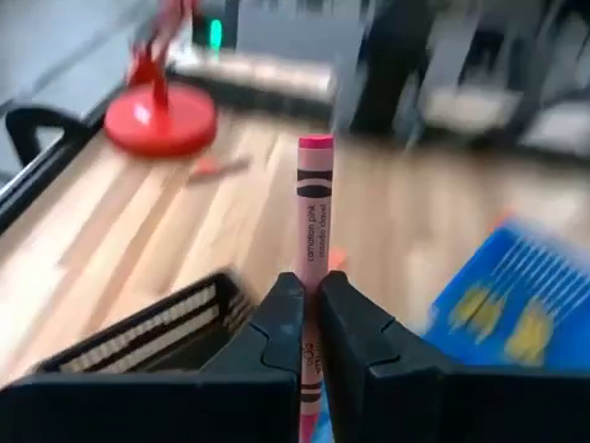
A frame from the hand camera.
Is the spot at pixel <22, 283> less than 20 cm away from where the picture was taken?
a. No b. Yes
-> a
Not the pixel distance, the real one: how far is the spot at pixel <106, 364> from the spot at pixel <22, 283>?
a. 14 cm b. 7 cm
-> a
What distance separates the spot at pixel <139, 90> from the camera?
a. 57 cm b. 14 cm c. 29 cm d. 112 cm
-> a
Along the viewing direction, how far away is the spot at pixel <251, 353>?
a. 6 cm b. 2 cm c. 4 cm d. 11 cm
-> a
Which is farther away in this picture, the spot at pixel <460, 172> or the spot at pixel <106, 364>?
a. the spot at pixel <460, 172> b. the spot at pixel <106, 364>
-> a
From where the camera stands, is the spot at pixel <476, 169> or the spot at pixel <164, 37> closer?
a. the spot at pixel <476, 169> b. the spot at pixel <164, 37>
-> b
